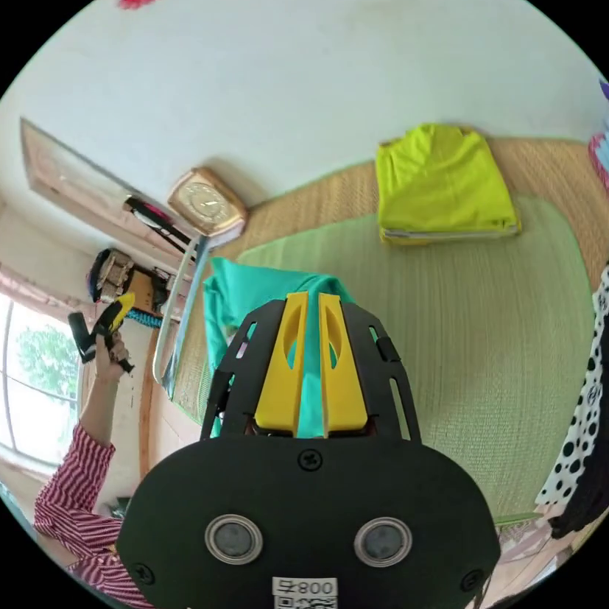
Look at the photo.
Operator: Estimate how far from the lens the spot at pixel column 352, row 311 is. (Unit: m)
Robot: 0.103 m or so.
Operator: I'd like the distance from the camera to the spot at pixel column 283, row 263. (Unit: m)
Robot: It's 0.647 m away.
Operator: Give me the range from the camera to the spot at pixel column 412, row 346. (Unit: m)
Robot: Estimated at 0.357 m.
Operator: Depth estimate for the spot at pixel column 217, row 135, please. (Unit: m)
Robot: I'd estimate 0.544 m.
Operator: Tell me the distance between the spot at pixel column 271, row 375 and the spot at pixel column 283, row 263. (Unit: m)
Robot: Around 0.597 m.
